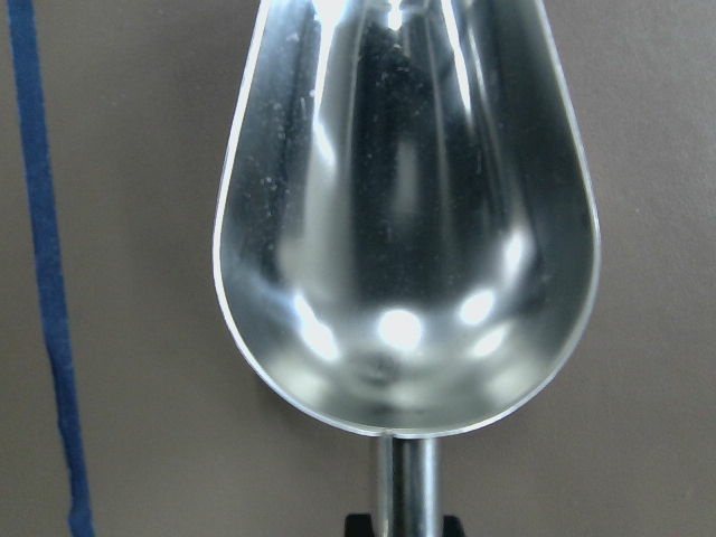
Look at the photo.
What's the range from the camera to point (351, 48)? 16.1 centimetres
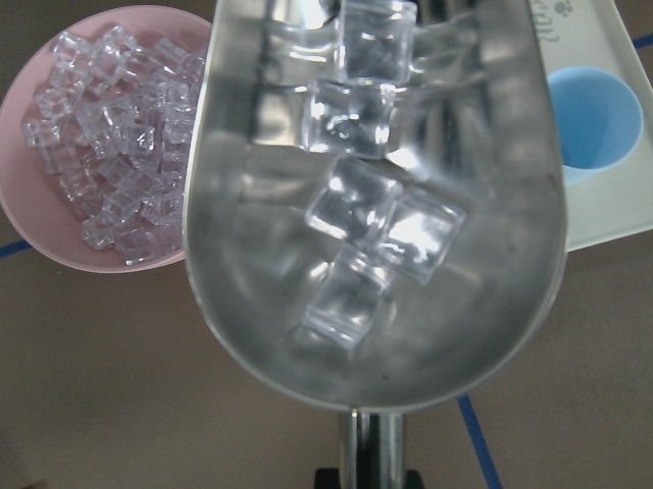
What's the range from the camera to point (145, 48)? 37.3 centimetres
